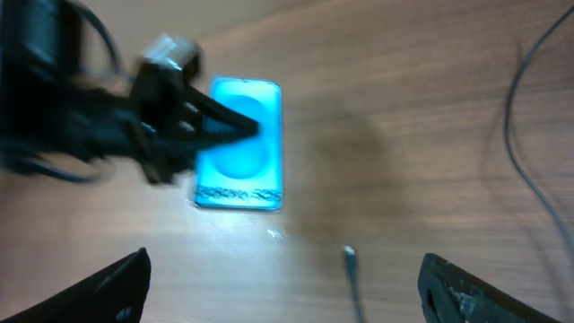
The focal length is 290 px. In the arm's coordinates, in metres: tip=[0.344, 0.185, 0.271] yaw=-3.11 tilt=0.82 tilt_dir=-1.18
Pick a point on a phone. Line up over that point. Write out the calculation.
Phone: at (239, 166)
Spot straight below the gripper: (367, 262)
Gap right in the picture ~ -0.082 m
Gap up in the picture ~ 0.077 m
Picture right, in the arm's axes = (cos(yaw), sin(yaw)) = (cos(-3.11), sin(-3.11)) = (-1.000, -0.032)
Picture up, in the arm's axes = (-sin(yaw), cos(yaw)) = (0.032, -1.000)
Move = gap right * picture right + gap up * picture up = -0.082 * (-1.000, -0.032) + 0.077 * (0.032, -1.000) = (0.084, -0.074) m
New position = tip + move = (0.344, 0.185) + (0.084, -0.074) = (0.428, 0.111) m
Length of the move = sqrt(0.084**2 + (-0.074)**2) = 0.112 m
Lined up before moving (within 0.02 m)? 0.112 >= 0.02, so no
